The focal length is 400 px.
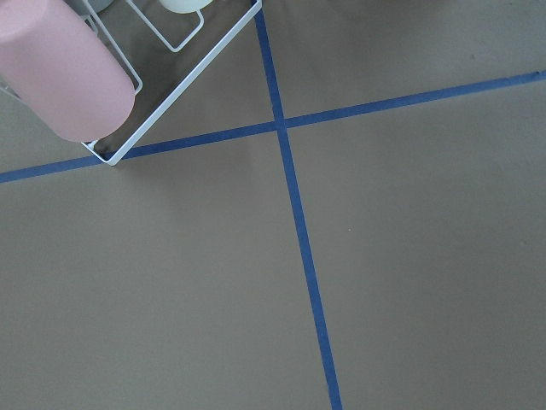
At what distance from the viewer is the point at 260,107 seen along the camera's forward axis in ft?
1.315

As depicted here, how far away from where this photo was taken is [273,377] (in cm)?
37.3

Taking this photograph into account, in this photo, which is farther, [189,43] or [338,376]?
[189,43]

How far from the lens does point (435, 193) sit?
390 mm

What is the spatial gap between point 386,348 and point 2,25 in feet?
1.275

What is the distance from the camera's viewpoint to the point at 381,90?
401mm

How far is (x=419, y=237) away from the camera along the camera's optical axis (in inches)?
15.17

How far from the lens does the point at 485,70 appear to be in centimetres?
40.2

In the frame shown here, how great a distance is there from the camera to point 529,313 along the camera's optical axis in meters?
0.376

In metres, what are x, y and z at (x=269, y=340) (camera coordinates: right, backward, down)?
(-0.004, -0.377, 0.126)

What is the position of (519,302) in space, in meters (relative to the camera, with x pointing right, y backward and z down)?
(0.235, -0.377, 0.091)

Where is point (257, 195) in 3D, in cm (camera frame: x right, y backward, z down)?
(-1.6, -39.2, -1.2)

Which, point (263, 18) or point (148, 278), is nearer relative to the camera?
point (148, 278)

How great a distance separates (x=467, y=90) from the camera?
400 millimetres

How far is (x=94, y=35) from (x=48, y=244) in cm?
21.0

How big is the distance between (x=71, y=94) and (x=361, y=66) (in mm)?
271

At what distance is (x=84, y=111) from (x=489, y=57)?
38.6 centimetres

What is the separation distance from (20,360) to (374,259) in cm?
35.3

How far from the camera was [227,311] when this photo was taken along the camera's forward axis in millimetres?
380

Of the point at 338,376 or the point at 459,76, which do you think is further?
the point at 459,76

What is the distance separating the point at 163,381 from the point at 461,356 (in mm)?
282
